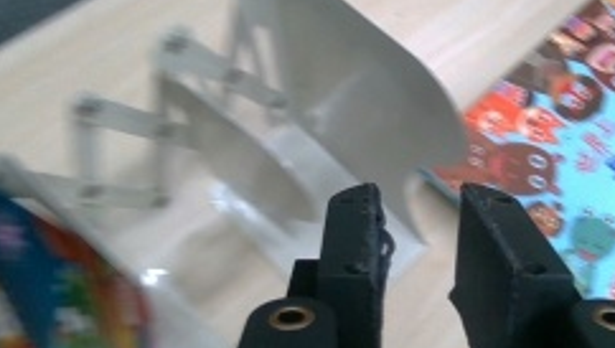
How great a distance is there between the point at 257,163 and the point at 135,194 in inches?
3.82

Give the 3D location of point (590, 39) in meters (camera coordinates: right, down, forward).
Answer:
(0.220, -0.105, 0.409)

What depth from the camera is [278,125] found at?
0.416 metres

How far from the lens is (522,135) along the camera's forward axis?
37.5 centimetres

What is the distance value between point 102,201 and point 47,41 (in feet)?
0.732

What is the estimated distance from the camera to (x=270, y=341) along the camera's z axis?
2.57 inches

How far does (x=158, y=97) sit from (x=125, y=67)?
0.603ft

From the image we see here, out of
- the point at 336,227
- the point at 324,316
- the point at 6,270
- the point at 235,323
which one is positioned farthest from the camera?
the point at 235,323

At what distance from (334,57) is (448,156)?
0.080 metres

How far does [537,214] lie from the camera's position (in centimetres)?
34.7

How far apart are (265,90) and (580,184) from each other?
8.64 inches

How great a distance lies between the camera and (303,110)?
1.267 ft

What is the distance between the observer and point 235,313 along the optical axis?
36.4cm

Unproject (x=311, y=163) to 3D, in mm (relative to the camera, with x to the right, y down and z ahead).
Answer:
(4, -7, 406)

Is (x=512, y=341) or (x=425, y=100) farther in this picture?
(x=425, y=100)

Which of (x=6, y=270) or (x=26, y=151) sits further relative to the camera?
(x=26, y=151)

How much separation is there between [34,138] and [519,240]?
42.4 centimetres

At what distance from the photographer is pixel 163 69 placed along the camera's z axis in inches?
10.79

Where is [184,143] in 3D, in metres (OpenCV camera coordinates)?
(-0.072, -0.018, 0.341)

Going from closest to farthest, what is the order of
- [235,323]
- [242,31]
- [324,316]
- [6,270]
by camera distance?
[324,316] → [6,270] → [242,31] → [235,323]

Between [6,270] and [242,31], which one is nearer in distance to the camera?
[6,270]

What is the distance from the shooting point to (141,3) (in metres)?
0.487

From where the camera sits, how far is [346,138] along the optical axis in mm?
358
